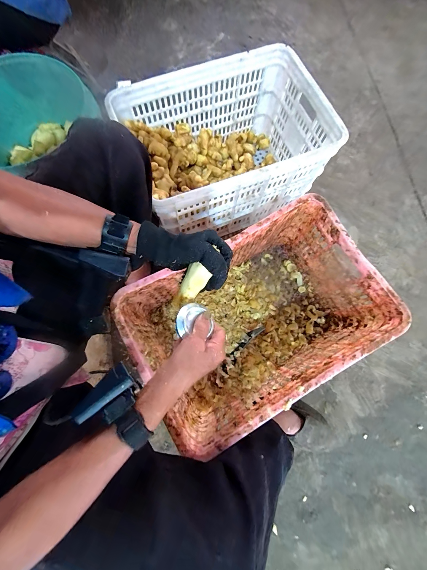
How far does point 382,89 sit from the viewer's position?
37.71 inches

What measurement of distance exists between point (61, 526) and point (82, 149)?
0.437 metres

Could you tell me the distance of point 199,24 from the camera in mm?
999

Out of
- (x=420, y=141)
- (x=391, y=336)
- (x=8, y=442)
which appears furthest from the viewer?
(x=420, y=141)

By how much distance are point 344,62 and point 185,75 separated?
0.881 metres

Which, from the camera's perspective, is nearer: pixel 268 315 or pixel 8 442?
pixel 8 442

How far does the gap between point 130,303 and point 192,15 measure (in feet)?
4.436

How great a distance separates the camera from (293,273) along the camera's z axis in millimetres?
737

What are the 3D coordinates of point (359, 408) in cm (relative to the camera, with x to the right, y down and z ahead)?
(43.2, 36.3, 67.2)

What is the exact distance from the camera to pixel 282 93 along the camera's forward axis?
689 millimetres

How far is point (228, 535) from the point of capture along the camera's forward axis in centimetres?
26.2

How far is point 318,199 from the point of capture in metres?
0.516

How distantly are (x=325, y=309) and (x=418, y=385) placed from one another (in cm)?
35.9

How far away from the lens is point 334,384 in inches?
27.15

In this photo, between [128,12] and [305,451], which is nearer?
[305,451]

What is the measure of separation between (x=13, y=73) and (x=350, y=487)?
4.411 ft

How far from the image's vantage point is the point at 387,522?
613mm

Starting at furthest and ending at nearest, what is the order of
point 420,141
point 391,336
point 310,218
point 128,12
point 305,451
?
point 128,12 → point 420,141 → point 305,451 → point 310,218 → point 391,336

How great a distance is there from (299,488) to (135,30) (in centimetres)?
181.4

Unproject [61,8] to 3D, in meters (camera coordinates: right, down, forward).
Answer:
(-0.401, -0.731, 0.601)

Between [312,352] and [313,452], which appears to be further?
[313,452]

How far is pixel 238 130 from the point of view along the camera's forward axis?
2.660ft

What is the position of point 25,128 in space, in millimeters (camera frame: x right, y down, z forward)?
(-493, -409, 595)
